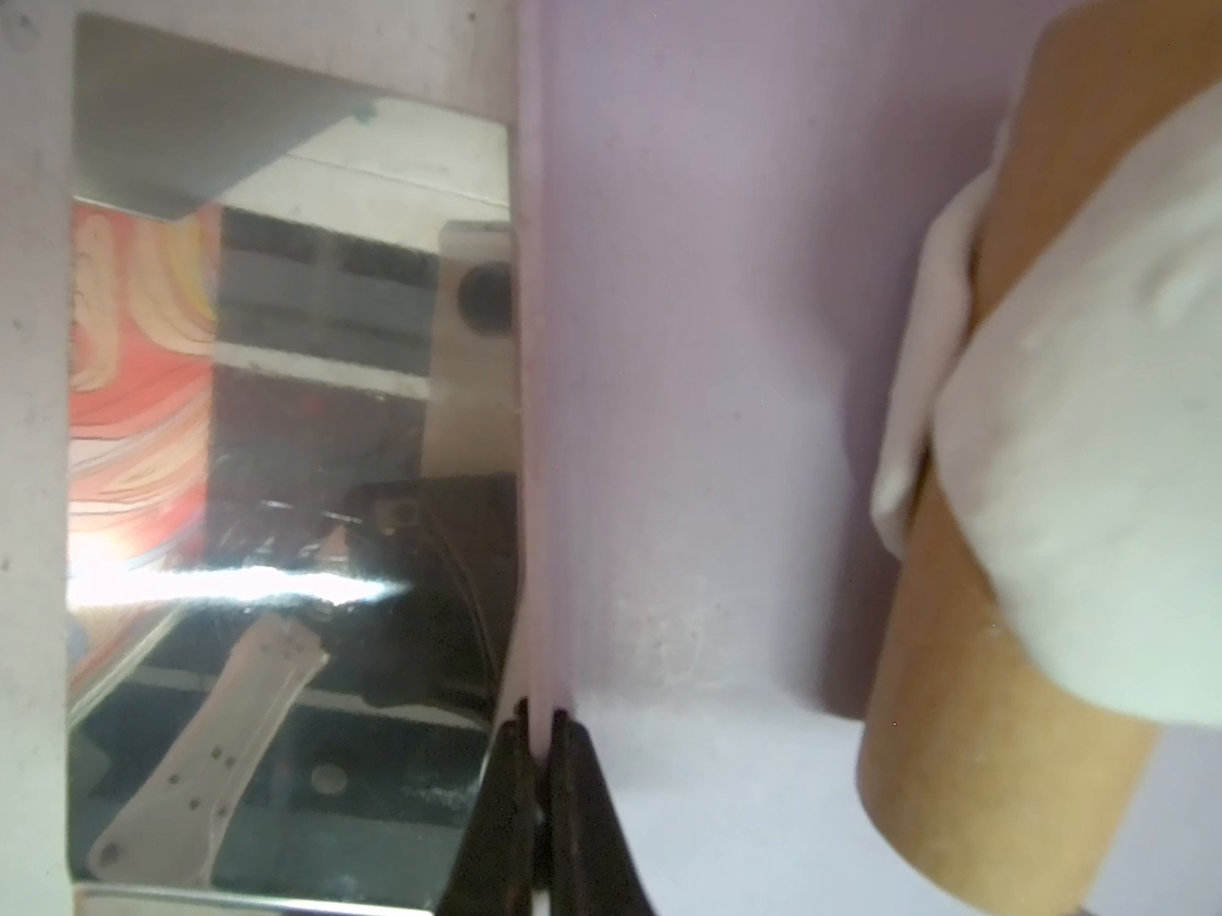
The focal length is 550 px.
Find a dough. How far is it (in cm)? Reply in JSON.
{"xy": [1127, 404], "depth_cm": 5.3}
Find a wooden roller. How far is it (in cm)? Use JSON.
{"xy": [997, 770], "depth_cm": 7.4}
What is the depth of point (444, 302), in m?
0.08
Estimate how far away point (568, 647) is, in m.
0.10
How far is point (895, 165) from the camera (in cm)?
8.1
